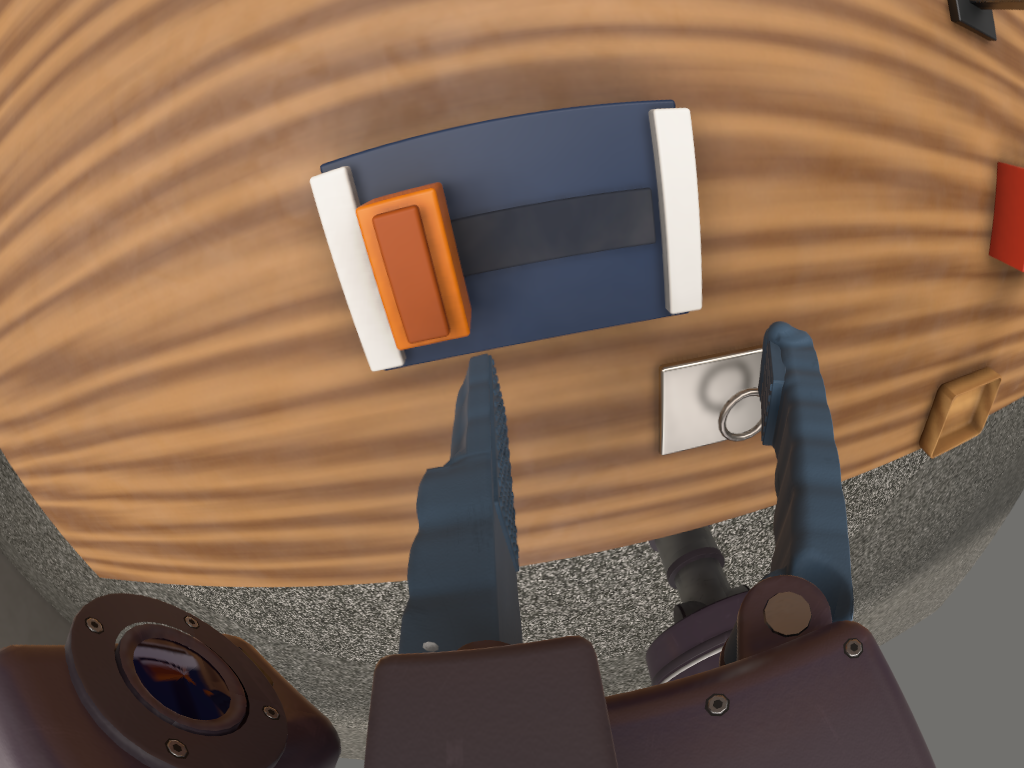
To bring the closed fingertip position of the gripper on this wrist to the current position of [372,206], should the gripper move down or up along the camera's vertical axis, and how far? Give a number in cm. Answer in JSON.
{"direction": "up", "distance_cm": 7.5}

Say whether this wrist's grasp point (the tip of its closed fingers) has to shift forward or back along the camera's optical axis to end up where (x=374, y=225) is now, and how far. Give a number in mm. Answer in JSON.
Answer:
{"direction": "back", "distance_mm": 35}

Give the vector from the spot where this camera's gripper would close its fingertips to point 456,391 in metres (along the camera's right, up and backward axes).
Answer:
(-0.032, -0.004, -0.095)

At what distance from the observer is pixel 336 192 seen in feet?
0.617

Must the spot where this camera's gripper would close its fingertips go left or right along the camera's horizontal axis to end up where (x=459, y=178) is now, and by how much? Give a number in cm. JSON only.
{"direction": "left", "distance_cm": 2.0}

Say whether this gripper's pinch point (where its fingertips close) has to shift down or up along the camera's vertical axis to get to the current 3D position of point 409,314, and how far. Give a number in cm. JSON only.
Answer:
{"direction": "up", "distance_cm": 3.1}

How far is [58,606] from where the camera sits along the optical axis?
2216 millimetres

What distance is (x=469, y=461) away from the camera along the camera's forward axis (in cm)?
13.2

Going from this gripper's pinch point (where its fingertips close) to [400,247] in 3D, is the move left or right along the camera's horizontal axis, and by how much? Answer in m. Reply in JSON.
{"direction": "left", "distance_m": 0.041}

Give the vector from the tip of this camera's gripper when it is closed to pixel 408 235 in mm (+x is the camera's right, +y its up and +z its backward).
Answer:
(-37, 62, 32)

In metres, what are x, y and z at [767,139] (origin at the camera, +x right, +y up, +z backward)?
(0.160, 0.154, -0.219)

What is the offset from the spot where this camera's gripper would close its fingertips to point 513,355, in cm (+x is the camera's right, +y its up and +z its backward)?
(0.6, 1.9, -8.3)

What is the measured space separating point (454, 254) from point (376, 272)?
0.037 metres

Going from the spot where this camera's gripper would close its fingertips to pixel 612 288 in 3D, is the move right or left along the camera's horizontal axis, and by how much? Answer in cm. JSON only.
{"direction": "right", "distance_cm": 5.9}

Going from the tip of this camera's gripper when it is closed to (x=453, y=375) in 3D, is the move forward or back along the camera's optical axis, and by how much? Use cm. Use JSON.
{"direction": "forward", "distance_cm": 8.8}

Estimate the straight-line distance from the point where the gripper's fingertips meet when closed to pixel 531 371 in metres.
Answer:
0.093

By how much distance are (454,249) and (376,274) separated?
39 mm

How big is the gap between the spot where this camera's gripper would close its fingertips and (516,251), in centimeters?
6.8

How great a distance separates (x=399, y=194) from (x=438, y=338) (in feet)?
0.224

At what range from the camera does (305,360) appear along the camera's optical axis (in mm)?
279
